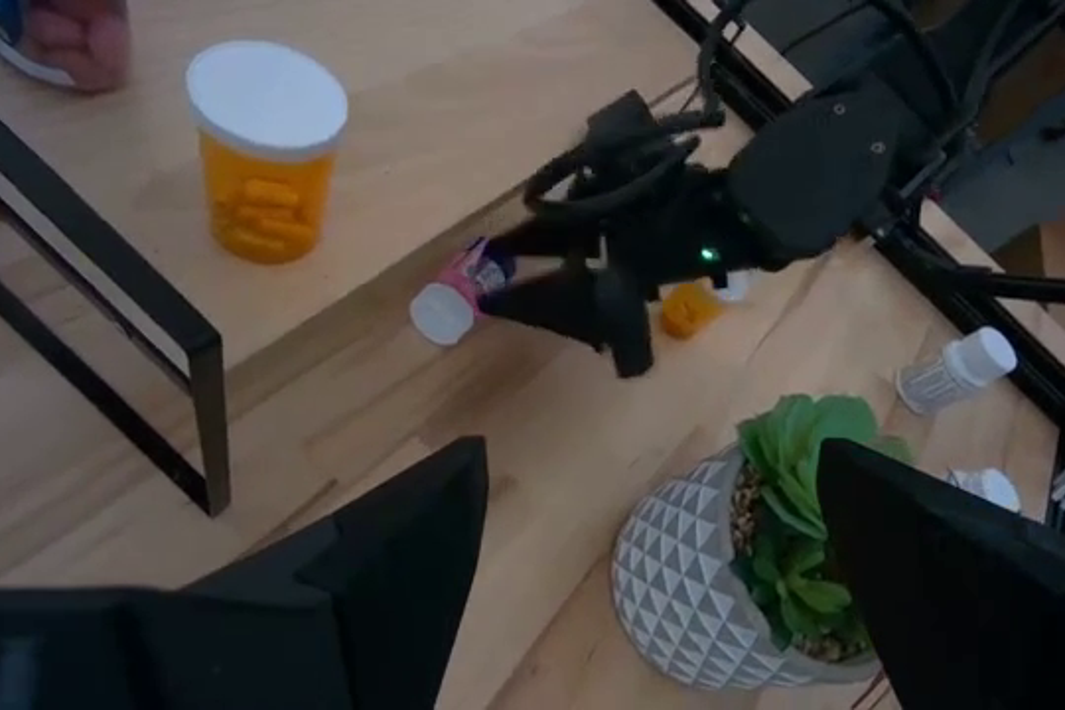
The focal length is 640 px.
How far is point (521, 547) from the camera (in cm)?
39.0
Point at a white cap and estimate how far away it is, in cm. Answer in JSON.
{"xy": [269, 99], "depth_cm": 19.7}
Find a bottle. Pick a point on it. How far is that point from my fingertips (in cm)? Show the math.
Where the fingertips would meet: pixel (663, 472), depth ≈ 11.0 cm
Bottle: pixel (943, 381), depth ≈ 57.8 cm
Ahead = object depth - fingertip depth = 57.8 - 11.0 = 46.8 cm
Right of the fingertips ≈ 29.9 cm
Down from the fingertips ≈ -0.1 cm
Straight-line distance = √(ahead² + right² + down²) = √(46.8² + 29.9² + (-0.1)²) = 55.5 cm
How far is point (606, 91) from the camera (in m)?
0.390
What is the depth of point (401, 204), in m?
0.283
